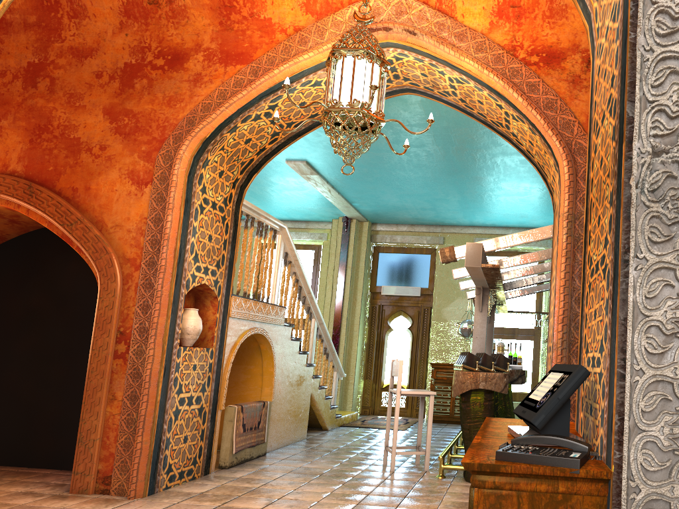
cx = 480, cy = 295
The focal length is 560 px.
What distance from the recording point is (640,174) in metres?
1.73

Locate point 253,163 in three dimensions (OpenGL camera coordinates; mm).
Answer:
(-2521, 1480, -6347)

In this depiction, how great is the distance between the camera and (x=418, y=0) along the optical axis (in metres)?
5.25

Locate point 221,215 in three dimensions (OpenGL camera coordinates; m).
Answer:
(-2.75, 0.86, -6.09)

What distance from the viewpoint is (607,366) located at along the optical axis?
6.35 feet

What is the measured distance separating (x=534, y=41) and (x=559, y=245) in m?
1.96

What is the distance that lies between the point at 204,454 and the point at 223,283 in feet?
6.06

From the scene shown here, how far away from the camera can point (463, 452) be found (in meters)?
8.40

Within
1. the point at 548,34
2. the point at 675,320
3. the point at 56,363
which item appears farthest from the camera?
the point at 56,363

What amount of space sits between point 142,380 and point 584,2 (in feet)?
15.7

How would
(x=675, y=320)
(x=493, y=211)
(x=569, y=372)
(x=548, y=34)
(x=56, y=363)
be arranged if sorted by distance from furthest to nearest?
(x=493, y=211), (x=56, y=363), (x=548, y=34), (x=569, y=372), (x=675, y=320)

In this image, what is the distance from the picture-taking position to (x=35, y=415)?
605cm

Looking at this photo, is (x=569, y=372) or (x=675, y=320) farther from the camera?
(x=569, y=372)

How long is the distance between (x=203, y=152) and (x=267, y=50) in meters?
1.17

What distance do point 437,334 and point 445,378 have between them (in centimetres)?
116

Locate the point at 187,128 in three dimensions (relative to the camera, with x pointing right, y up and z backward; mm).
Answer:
(-2795, 1601, -5420)

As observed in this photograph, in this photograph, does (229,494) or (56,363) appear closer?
(229,494)

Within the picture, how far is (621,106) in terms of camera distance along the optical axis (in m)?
1.94

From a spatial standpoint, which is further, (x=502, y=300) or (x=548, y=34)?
(x=502, y=300)

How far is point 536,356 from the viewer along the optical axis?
12.7m

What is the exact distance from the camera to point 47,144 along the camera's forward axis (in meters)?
5.53

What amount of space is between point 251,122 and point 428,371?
794 cm

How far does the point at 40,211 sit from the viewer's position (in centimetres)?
541
